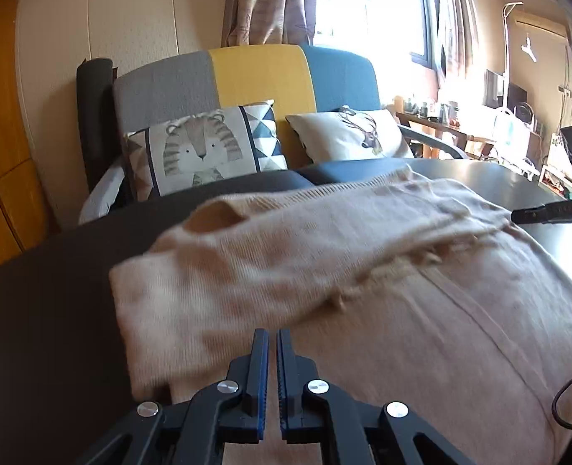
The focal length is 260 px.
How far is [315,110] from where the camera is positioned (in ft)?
3.114

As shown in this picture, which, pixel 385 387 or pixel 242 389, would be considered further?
pixel 385 387

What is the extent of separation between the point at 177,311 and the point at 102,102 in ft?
3.214

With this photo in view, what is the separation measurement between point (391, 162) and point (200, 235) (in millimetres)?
431

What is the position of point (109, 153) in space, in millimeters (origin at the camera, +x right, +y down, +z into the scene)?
(-644, -321, 759)

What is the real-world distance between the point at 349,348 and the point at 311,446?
0.067 m

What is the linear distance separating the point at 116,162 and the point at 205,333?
87.6 cm

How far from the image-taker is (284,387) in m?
0.073

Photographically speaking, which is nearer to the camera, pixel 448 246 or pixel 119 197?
pixel 448 246

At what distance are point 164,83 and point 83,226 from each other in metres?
0.659

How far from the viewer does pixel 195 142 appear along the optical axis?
2.393ft

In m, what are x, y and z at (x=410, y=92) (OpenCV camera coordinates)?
(0.817, -0.944, 1.364)

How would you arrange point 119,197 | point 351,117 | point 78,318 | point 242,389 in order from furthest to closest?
point 351,117, point 119,197, point 78,318, point 242,389

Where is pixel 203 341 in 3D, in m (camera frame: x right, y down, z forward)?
(-0.053, 0.070, 0.149)

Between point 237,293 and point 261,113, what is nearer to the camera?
point 237,293

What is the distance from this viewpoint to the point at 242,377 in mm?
78

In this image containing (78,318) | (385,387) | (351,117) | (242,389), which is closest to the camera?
(242,389)

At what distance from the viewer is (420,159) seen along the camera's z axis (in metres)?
0.549

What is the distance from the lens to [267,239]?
0.221 metres

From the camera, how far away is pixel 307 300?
6.64 inches

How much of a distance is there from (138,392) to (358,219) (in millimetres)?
228

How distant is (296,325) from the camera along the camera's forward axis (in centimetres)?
16.6

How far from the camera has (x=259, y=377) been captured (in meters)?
0.077
